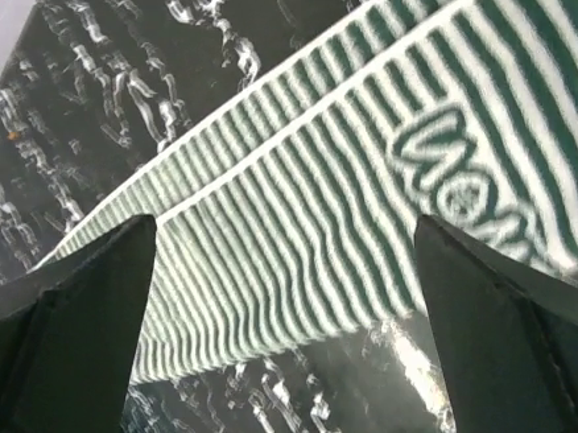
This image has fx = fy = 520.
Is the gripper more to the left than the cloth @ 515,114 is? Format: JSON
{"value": true}
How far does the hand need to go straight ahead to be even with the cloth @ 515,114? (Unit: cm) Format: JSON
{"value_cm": 11.8}
